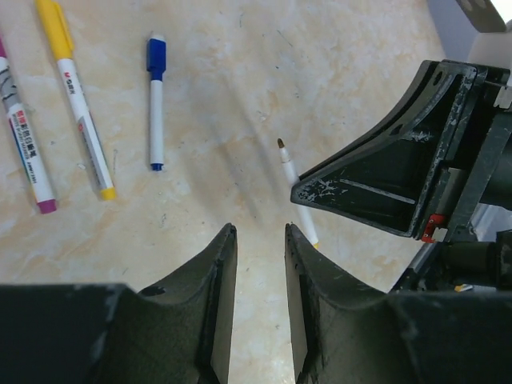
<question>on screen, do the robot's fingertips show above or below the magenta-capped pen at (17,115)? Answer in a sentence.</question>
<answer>The robot's fingertips appear below the magenta-capped pen at (17,115) in the photo.</answer>
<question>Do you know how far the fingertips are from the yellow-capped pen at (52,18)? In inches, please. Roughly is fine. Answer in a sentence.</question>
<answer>I'd put it at 8 inches.</answer>
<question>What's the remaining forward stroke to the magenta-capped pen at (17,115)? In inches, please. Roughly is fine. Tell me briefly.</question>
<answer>Approx. 3 inches.</answer>
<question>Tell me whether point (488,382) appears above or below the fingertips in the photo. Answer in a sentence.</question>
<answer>Point (488,382) appears below the fingertips in the photo.</answer>
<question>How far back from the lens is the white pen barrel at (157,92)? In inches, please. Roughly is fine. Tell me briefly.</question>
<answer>Around 10 inches.</answer>
